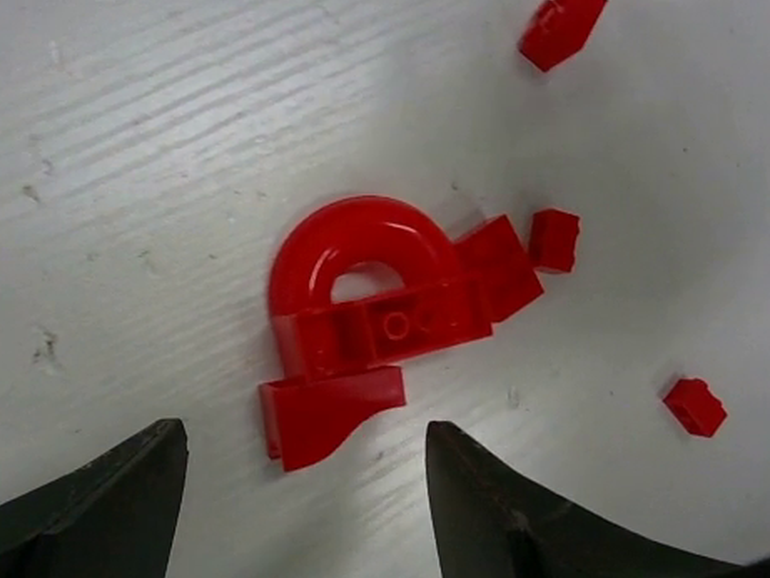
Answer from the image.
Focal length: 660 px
The separation between the fingertips and the tiny red lego at [553, 238] measures 8.6 cm.
With respect to the fingers, the small red lego at [690, 400] is located on the right.
